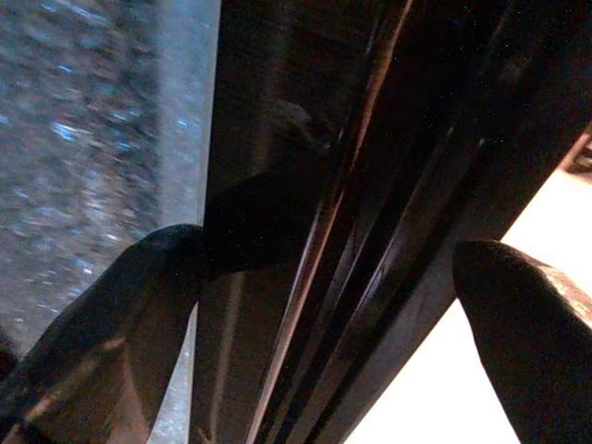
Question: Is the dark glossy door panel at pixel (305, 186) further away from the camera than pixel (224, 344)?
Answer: No.

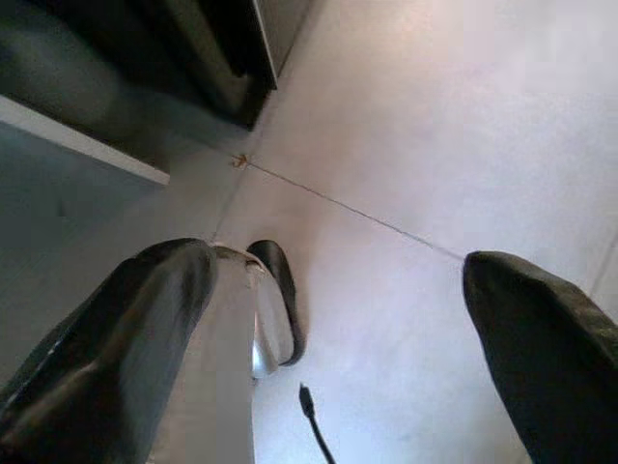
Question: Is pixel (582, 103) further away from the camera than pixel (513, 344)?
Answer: Yes.

